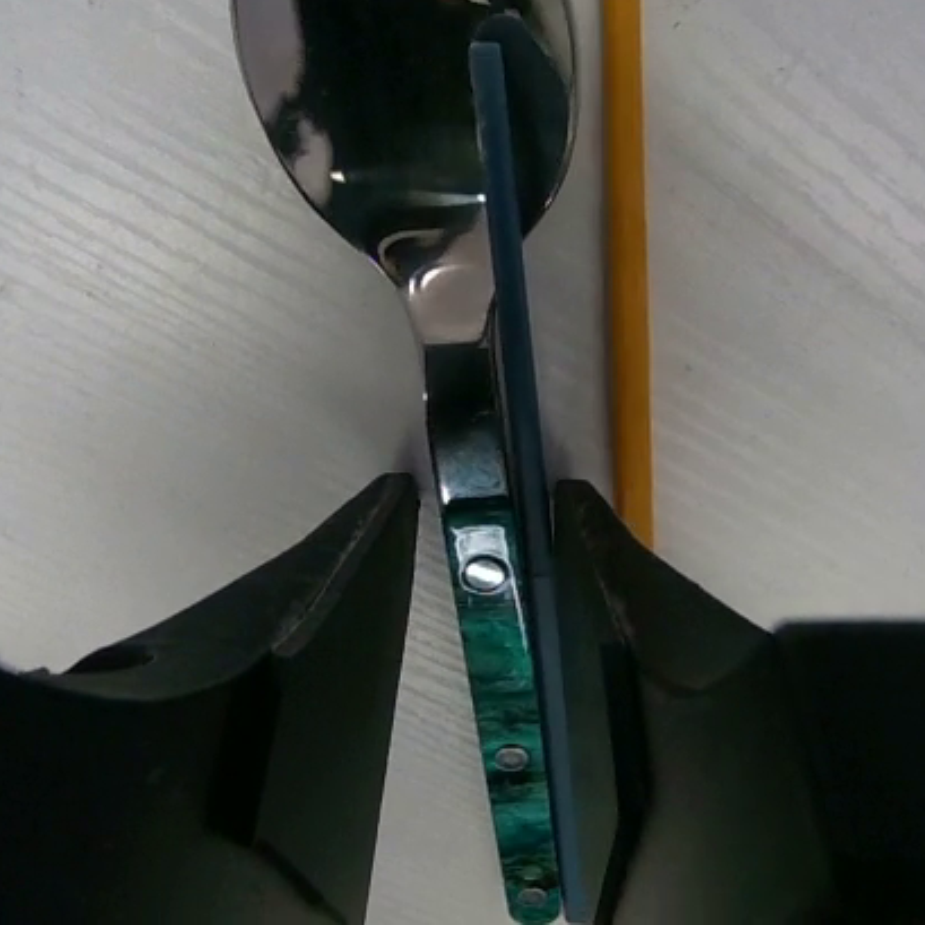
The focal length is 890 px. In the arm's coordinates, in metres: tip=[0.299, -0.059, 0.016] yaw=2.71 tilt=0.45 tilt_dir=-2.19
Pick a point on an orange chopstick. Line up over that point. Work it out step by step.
Orange chopstick: pixel (629, 360)
Where the gripper would land: (481, 497)
Error right in the image ≈ 0.024 m
Error up in the image ≈ 0.025 m
Image right, in the arm's axes = (cos(yaw), sin(yaw)) = (cos(2.71), sin(2.71)) = (-0.908, 0.418)
Image up, in the arm's axes = (-sin(yaw), cos(yaw)) = (-0.418, -0.908)
Move = error right × image right + error up × image up = 0.024 × (-0.908, 0.418) + 0.025 × (-0.418, -0.908) = (-0.032, -0.013) m
Target = tip + move = (0.299, -0.059) + (-0.032, -0.013) = (0.267, -0.072) m
Distance to move = √((-0.032)² + (-0.013)²) = 0.035 m
Lined up before moving (within 0.02 m)? 0.035 ≥ 0.02, so no
